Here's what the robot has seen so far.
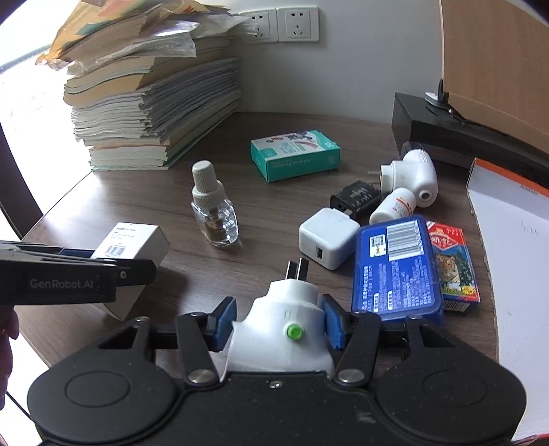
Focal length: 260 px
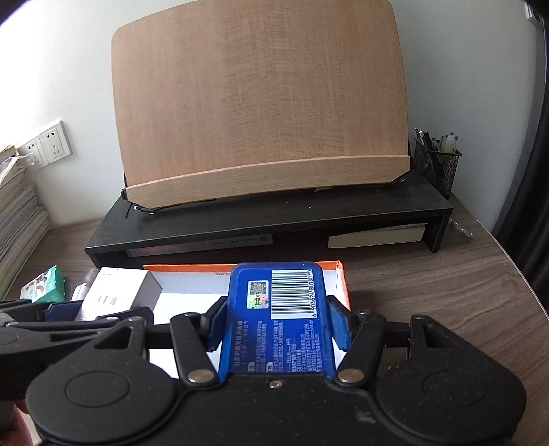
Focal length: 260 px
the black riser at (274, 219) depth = 28.1 centimetres
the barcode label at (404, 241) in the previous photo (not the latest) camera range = 16.4 centimetres
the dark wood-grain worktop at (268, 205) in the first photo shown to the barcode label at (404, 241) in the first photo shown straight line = 15.3 centimetres
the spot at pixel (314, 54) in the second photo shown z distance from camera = 24.9 centimetres
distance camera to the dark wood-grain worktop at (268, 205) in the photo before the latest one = 27.5 centimetres
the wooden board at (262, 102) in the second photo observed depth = 27.5 centimetres
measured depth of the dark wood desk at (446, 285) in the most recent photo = 27.2 centimetres
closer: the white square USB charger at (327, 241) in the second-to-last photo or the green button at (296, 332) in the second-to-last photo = the green button
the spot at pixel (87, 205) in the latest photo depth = 47.6 centimetres
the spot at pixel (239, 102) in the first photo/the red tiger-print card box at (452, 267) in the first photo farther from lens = the spot at pixel (239, 102) in the first photo
